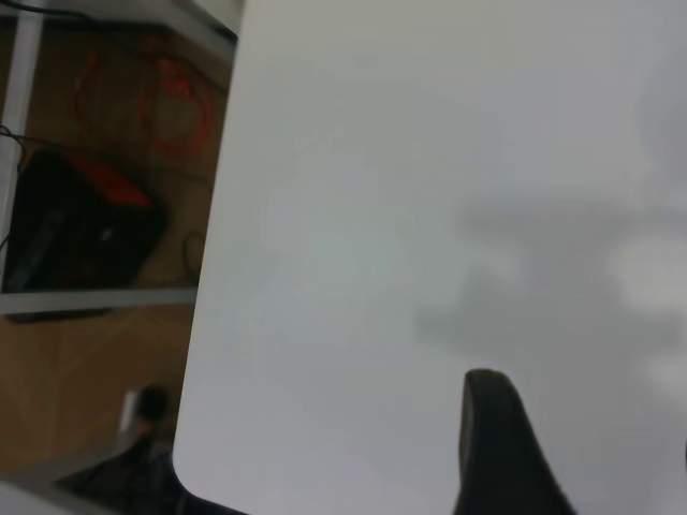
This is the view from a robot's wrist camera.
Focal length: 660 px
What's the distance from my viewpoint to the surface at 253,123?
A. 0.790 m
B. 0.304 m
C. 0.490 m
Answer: C
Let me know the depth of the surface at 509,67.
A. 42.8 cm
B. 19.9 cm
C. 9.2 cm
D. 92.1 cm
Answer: A
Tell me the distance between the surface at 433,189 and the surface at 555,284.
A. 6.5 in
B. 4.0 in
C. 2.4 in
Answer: B
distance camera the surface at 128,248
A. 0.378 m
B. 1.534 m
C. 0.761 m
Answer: B
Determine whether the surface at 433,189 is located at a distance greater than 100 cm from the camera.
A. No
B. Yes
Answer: A
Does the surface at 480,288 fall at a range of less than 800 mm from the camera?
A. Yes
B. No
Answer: A
